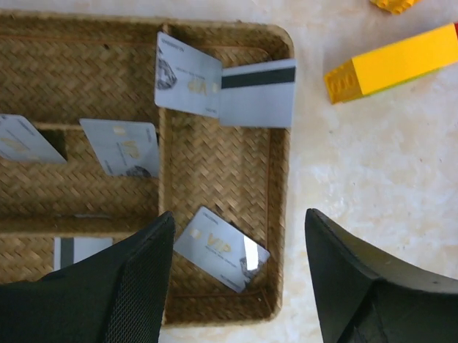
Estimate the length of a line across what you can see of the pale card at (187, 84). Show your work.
True span ≈ 5.5 cm
Opposite edges: (185, 112), (190, 46)
Span in pixels = sqrt((190 - 185)^2 + (112 - 46)^2) = 66 px
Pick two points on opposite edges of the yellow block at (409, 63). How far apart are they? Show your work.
True span ≈ 3.1 cm
Opposite edges: (401, 41), (414, 76)
Span in pixels = sqrt((414 - 401)^2 + (76 - 41)^2) = 37 px
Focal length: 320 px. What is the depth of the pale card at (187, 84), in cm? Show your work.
Depth = focal length * true span / span in pixels = 320 * 5.5 / 66 = 26.7 cm
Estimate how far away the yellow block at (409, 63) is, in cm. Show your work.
Depth = focal length * true span / span in pixels = 320 * 3.1 / 37 = 26.8 cm
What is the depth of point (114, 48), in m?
0.29
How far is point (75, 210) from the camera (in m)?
0.30
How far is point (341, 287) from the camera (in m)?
0.09
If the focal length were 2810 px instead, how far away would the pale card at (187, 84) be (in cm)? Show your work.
Depth = focal length * true span / span in pixels = 2810 * 5.5 / 66 = 234.2 cm
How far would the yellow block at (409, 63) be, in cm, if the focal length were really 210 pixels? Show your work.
Depth = focal length * true span / span in pixels = 210 * 3.1 / 37 = 17.6 cm
